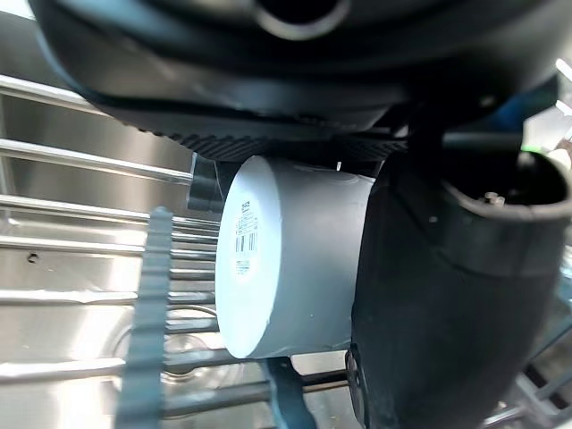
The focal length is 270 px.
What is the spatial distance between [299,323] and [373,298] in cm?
2.2

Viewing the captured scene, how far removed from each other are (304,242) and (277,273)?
11 mm

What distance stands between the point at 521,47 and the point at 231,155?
7.2 centimetres

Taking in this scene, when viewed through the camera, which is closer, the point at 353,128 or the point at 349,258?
the point at 353,128

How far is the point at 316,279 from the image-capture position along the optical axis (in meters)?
0.070

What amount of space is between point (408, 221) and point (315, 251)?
0.027 meters

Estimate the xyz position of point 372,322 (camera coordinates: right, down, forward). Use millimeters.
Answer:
(17, 21, 62)

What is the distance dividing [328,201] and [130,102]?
0.166 ft

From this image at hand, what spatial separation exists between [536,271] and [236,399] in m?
0.113

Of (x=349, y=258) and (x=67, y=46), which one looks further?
(x=349, y=258)

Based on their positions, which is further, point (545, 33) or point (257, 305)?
point (257, 305)

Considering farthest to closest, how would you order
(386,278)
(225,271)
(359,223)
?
(225,271)
(359,223)
(386,278)

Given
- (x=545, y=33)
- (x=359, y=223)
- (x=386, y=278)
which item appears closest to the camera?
(x=545, y=33)

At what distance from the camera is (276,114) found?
4.9cm

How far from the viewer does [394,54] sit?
0.124 ft

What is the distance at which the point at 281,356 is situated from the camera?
80 mm

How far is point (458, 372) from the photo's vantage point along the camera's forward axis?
51 mm

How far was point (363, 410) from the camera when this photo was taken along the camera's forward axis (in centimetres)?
7.0

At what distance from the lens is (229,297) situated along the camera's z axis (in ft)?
0.318

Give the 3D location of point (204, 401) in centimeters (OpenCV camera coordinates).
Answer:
(-3.6, 6.6, 10.3)

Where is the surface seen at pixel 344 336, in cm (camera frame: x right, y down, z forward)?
(1.3, 3.0, 7.7)

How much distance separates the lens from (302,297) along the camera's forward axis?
69 mm

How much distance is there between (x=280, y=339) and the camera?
0.072 metres
